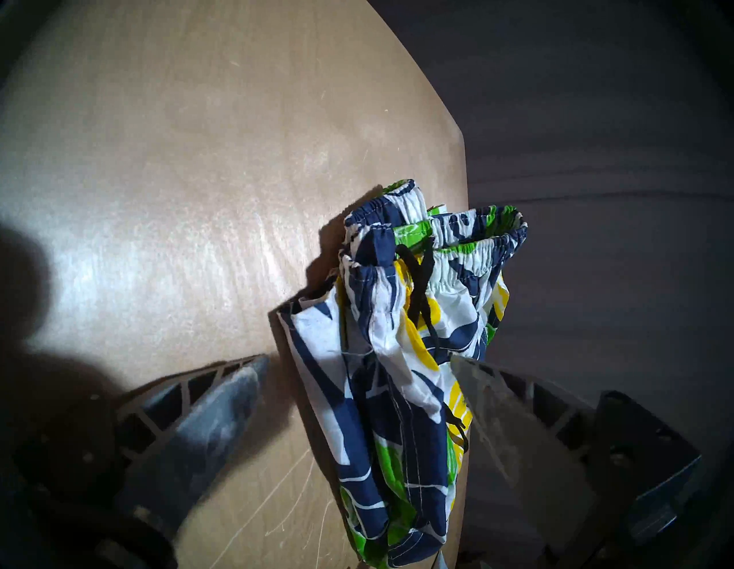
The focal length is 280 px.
How do the floral shorts near column 401, row 358 and the surface at column 124, row 419 compare, which is closer to the camera?
Answer:
Between the floral shorts near column 401, row 358 and the surface at column 124, row 419, the one more in the foreground is the surface at column 124, row 419.
What is the depth value of the surface at column 596, row 183?
Answer:
The camera is separated from the surface at column 596, row 183 by 766 mm.
Depth check: which is nearer the camera, the surface at column 238, row 182 or the surface at column 399, row 315?
Answer:
Of the surface at column 238, row 182 and the surface at column 399, row 315, the lower depth value goes to the surface at column 238, row 182.
i need the depth for the surface at column 294, row 271
Answer:
The camera is separated from the surface at column 294, row 271 by 134 mm.
What's the distance from my viewpoint to the surface at column 416, row 434?
Answer:
From where the picture was taken, the surface at column 416, row 434 is about 133 mm away.
How far does the surface at column 538, row 52 lie from the point of view of this shot?
Answer:
As far as I can tell, the surface at column 538, row 52 is 763 mm from the camera.
how far the floral shorts near column 401, row 358 from the surface at column 124, row 419
Answer:
Straight-line distance, the floral shorts near column 401, row 358 to the surface at column 124, row 419: 107 mm.
How far are the surface at column 596, row 183 and the surface at column 238, row 182 from each other?
Answer:
Between the surface at column 596, row 183 and the surface at column 238, row 182, the distance is 1063 mm.
